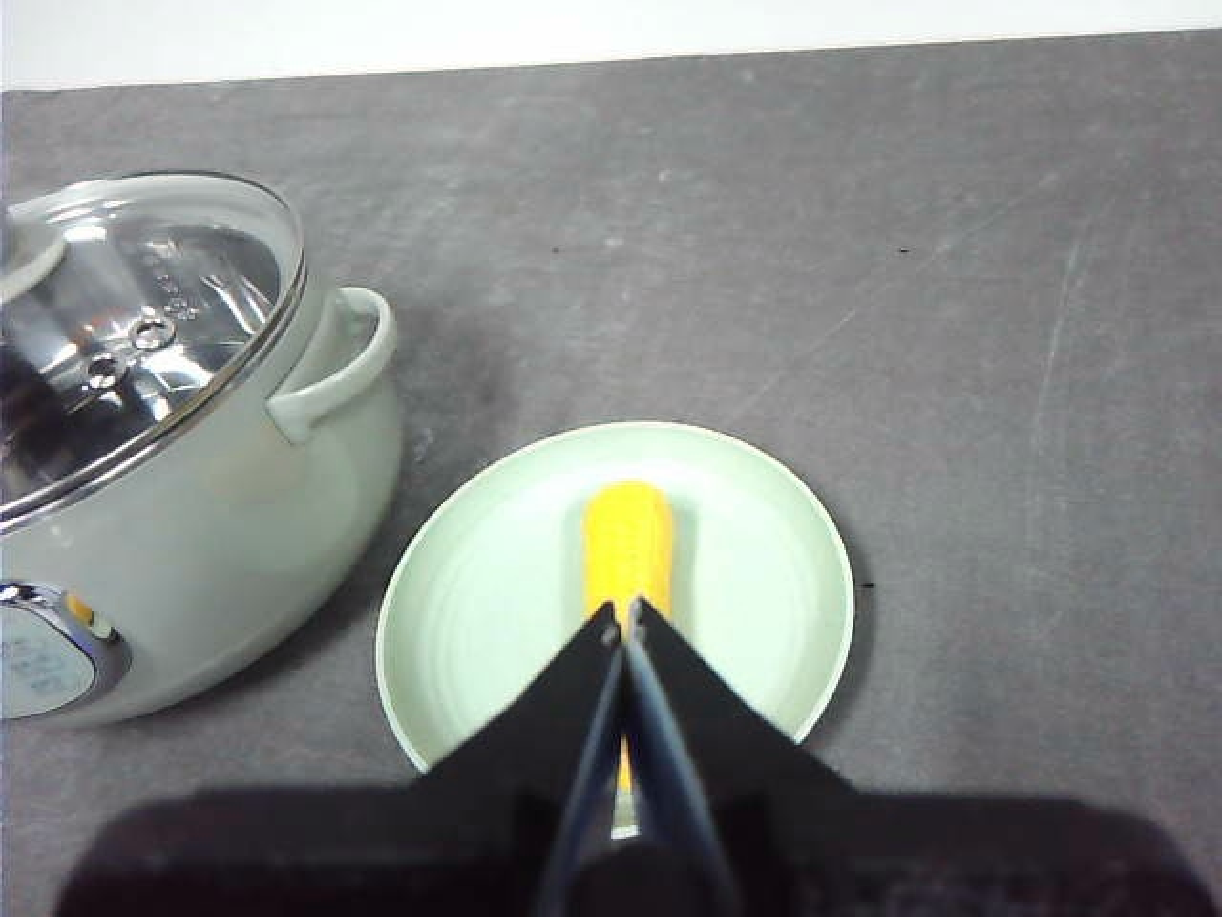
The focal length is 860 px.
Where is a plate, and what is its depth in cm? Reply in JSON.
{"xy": [764, 575], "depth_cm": 37.9}
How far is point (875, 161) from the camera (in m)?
0.596
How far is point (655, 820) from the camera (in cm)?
10.0
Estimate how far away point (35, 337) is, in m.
0.420
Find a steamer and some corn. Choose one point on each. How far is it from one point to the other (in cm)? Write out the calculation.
Steamer: at (287, 495), depth ≈ 34.7 cm
Corn: at (631, 539), depth ≈ 36.0 cm
Gap in the image plane ≈ 13.9 cm
Depth gap = 36.0 − 34.7 = 1.3 cm
Distance = √(gap in the image plane² + depth gap²) = √(13.9² + 1.3²) = 14.0 cm
